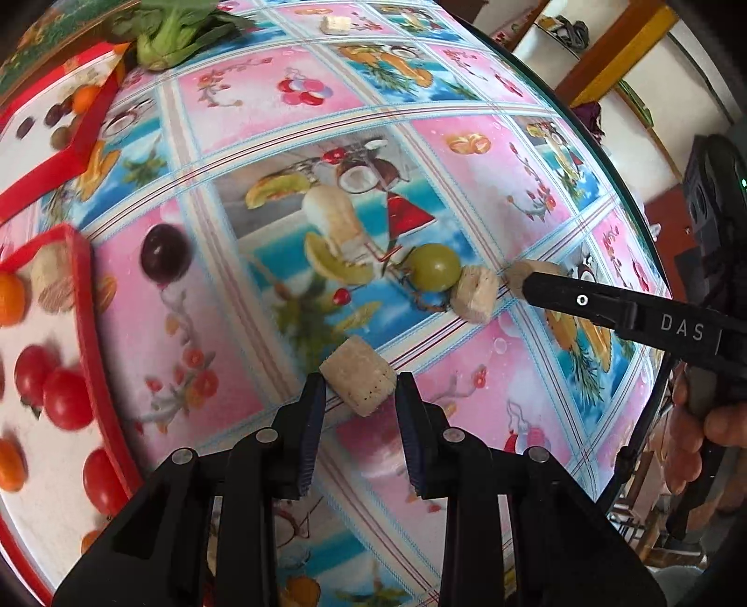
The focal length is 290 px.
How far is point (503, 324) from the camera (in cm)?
15.8
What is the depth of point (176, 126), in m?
0.143
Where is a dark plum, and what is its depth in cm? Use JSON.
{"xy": [165, 252], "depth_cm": 10.5}
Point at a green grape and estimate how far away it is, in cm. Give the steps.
Pixel: (435, 267)
Opposite edges: (426, 244), (442, 291)
Apparent size = sqrt((442 - 426)^2 + (291 - 244)^2) = 50 px
Physical size: about 2.4 cm
Distance = focal length * physical size / apparent size = 290 * 2.4 / 50 = 13.9 cm
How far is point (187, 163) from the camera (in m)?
0.139
